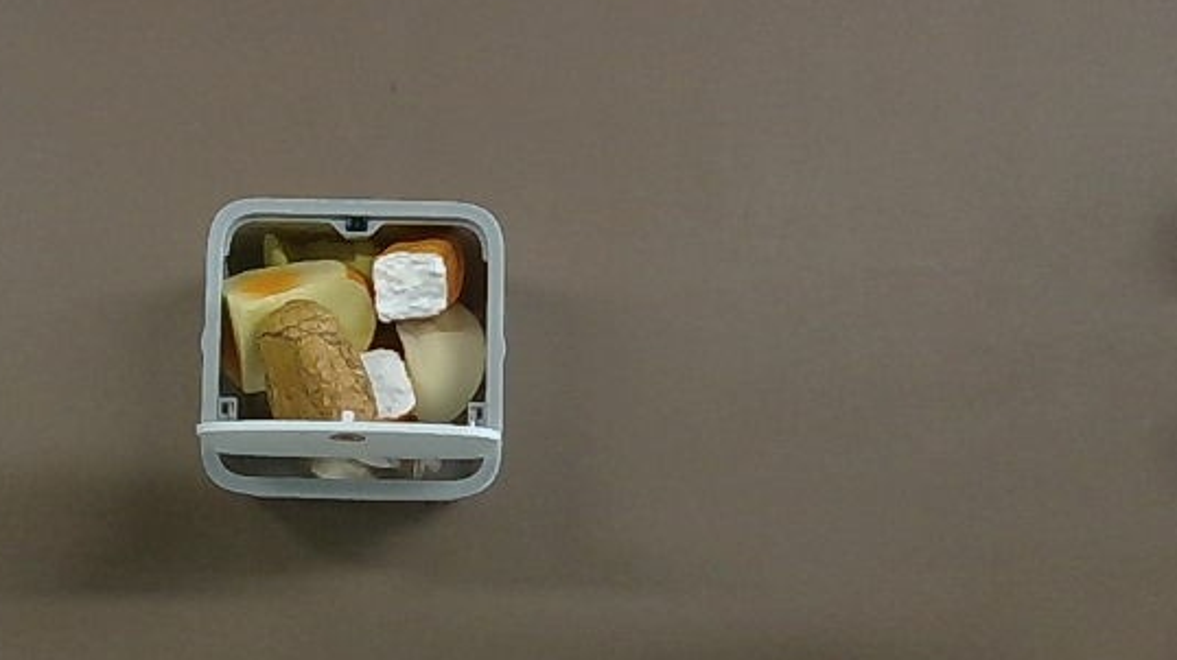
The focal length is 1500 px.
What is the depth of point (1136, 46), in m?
0.91
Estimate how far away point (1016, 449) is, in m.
0.88
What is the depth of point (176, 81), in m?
0.90
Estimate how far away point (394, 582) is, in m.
0.86
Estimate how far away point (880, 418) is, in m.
0.88
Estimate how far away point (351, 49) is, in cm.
90.5
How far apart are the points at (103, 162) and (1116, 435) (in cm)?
62.1
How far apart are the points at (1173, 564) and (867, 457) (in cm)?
18.2
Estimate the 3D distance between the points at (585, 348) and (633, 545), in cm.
11.8
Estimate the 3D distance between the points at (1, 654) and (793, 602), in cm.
45.5
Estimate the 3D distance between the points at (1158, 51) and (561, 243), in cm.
38.2
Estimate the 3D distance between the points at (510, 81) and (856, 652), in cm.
39.1
